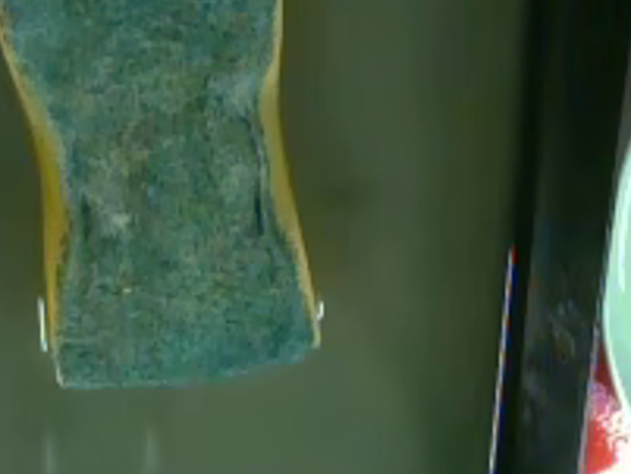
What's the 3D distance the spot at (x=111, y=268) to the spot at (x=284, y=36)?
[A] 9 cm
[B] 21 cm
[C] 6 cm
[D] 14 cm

[C] 6 cm

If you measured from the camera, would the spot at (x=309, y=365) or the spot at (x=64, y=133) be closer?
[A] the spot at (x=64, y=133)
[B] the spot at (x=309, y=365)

[A] the spot at (x=64, y=133)

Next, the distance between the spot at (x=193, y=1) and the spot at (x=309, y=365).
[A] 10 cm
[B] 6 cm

[A] 10 cm

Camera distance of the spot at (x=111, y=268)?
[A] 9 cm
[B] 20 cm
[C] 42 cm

[B] 20 cm

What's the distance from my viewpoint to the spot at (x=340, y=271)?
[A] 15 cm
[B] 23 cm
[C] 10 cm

[B] 23 cm

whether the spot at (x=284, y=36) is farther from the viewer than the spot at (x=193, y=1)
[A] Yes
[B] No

[A] Yes

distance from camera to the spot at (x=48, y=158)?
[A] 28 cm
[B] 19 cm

[B] 19 cm

